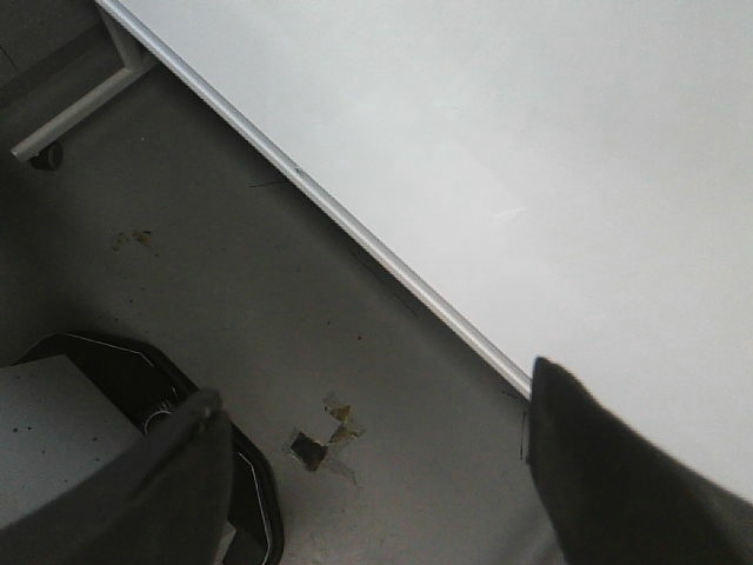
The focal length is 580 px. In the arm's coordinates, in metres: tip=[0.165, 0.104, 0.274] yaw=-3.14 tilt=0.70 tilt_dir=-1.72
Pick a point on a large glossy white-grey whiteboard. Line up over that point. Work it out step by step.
Large glossy white-grey whiteboard: pixel (539, 161)
Where the gripper would land: (317, 469)
Gap right in the picture ≈ 0.130 m
Gap up in the picture ≈ 0.182 m
Picture right, in the arm's axes = (cos(yaw), sin(yaw)) = (cos(-3.14), sin(-3.14)) = (-1.000, -0.002)
Picture up, in the arm's axes = (-sin(yaw), cos(yaw)) = (0.002, -1.000)
Move = gap right × picture right + gap up × picture up = 0.130 × (-1.000, -0.002) + 0.182 × (0.002, -1.000) = (-0.130, -0.182) m
Goal = tip + move = (0.165, 0.104) + (-0.130, -0.182) = (0.035, -0.078) m
Length of the move = √((-0.130)² + (-0.182)²) = 0.224 m
Lined up already (within 0.02 m)? 0.224 ≥ 0.02, so no
